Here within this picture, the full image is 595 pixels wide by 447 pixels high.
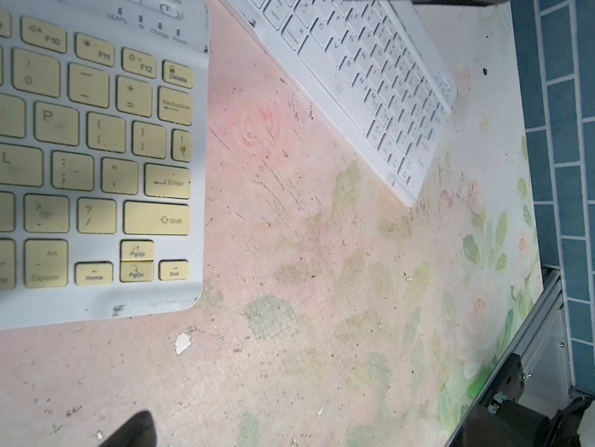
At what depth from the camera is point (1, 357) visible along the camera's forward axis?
152 millimetres

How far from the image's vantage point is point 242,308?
0.712 feet

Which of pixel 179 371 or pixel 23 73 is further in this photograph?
pixel 179 371

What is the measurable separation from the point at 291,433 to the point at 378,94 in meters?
0.273

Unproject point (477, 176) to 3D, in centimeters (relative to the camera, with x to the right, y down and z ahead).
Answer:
(22.4, -5.4, 38.2)

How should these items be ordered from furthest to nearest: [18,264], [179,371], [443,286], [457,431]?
[457,431] > [443,286] > [179,371] > [18,264]

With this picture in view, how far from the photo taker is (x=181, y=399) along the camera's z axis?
0.648 ft

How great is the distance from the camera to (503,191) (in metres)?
0.423

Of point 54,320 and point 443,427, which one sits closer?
point 54,320

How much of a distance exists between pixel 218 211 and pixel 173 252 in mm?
53

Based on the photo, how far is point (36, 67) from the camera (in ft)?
0.428

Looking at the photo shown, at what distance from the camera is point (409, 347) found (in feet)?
1.059

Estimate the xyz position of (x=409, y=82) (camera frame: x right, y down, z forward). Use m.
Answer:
(0.108, -0.125, 0.299)

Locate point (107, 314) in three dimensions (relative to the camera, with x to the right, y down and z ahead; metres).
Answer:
(-0.084, 0.038, 0.143)

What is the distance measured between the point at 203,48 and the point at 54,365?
16.8cm

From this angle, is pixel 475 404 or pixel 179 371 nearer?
pixel 179 371

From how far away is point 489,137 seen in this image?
39.4 centimetres

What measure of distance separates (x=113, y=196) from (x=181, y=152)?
3.5 centimetres

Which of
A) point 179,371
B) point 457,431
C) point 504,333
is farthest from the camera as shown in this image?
point 504,333

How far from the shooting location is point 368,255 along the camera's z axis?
0.283 metres

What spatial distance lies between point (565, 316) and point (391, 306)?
1.732 ft

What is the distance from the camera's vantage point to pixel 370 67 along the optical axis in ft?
0.886

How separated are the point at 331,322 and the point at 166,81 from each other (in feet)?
0.655
